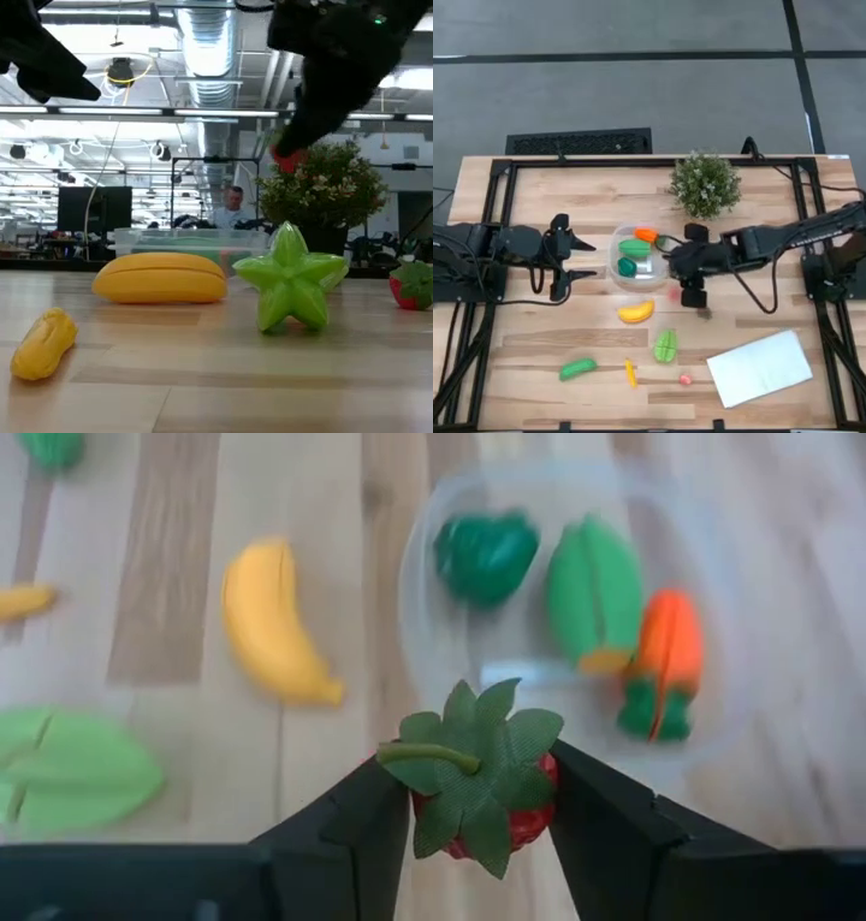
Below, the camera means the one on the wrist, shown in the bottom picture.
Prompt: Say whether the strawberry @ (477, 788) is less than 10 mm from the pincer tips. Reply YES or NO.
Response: NO

